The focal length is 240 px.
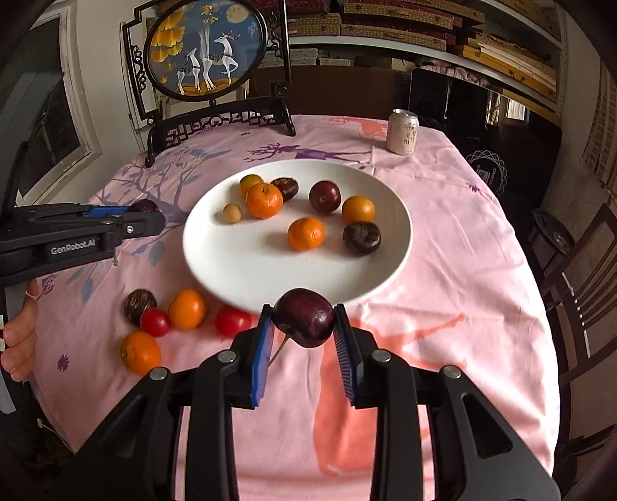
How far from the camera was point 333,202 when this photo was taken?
0.898 ft

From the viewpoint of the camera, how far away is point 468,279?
0.215 meters

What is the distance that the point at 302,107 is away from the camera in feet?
3.507

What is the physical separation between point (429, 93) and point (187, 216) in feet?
3.696

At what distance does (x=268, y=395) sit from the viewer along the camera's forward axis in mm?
159

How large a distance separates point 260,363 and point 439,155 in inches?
21.20

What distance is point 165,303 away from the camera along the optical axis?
21.5 cm

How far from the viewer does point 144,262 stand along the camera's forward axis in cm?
25.4

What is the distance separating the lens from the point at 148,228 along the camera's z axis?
145 mm

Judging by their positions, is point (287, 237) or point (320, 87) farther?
point (320, 87)

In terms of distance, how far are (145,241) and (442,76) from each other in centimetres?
124.2

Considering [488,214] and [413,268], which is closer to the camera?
[413,268]

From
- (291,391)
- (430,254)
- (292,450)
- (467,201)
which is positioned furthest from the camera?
(467,201)

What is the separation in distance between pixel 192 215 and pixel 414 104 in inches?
43.58

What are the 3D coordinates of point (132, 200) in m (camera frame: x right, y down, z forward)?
(-0.342, -0.102, 0.368)

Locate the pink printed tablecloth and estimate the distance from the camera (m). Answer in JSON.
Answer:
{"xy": [463, 270], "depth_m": 0.224}

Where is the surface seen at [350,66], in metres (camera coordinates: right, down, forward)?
(0.220, -0.903, 0.881)

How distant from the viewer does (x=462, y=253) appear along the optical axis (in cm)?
24.1
